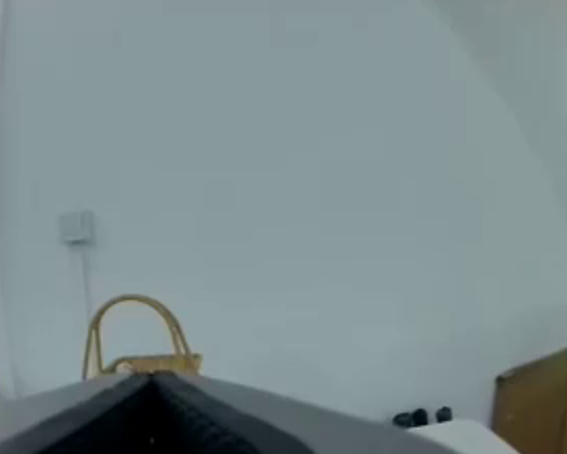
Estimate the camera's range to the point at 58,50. 26.7 in
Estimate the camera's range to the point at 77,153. 26.7 in
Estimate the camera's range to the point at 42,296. 25.6 in
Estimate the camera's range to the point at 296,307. 29.0 in
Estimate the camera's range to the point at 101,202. 27.0 in
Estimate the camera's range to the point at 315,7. 31.1 in
